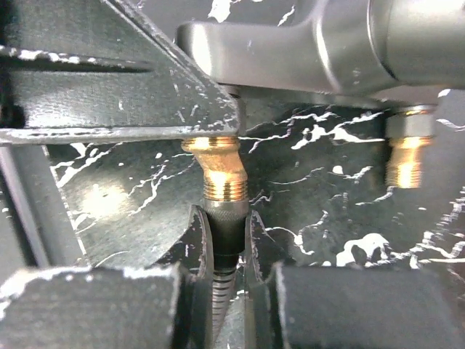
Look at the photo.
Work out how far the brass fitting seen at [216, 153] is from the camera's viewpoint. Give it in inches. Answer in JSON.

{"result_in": 4.6}

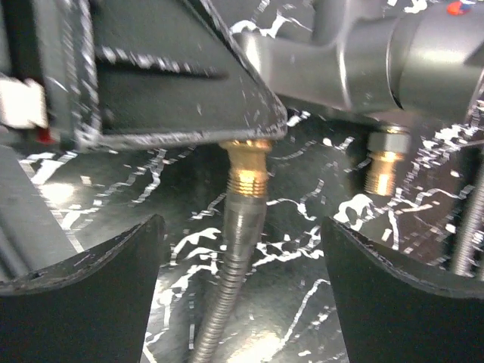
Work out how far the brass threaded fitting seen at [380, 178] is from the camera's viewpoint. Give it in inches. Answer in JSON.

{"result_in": 8.9}

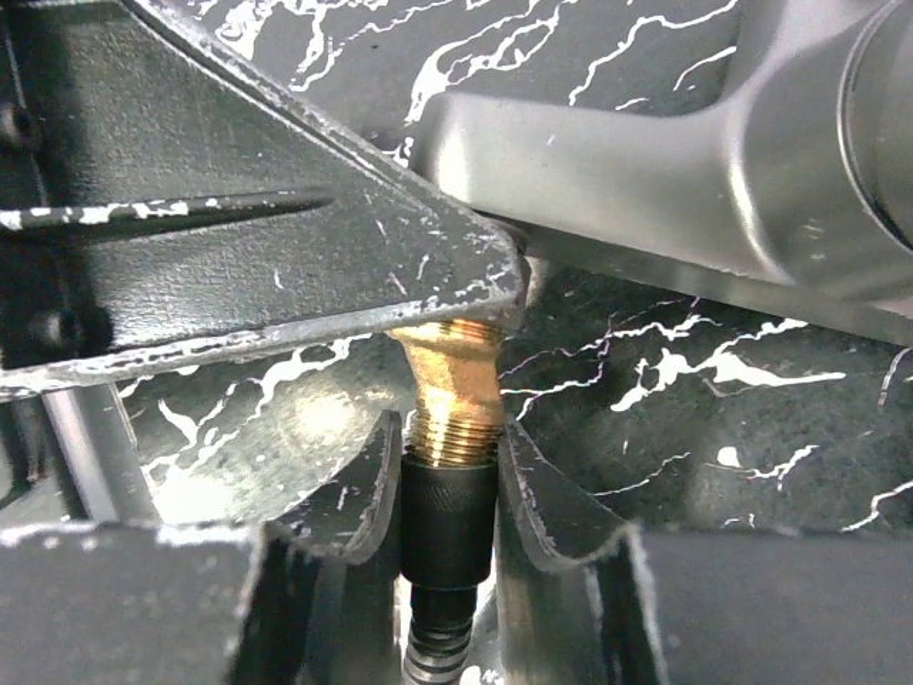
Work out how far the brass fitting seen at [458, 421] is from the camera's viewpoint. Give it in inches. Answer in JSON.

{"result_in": 4.4}

